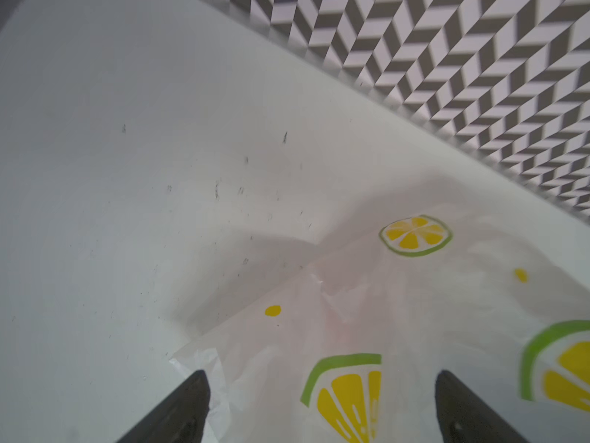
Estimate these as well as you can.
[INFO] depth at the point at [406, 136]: 34.9 cm
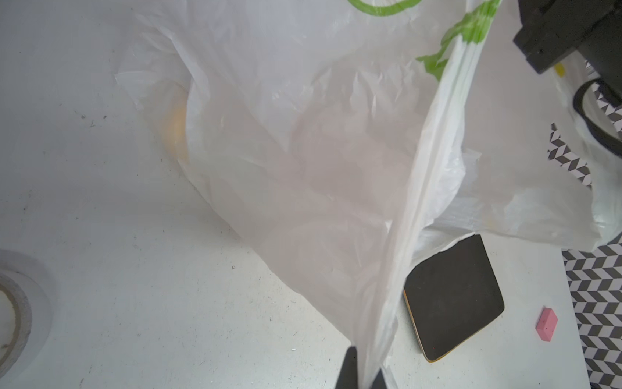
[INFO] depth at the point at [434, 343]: 31.9 cm
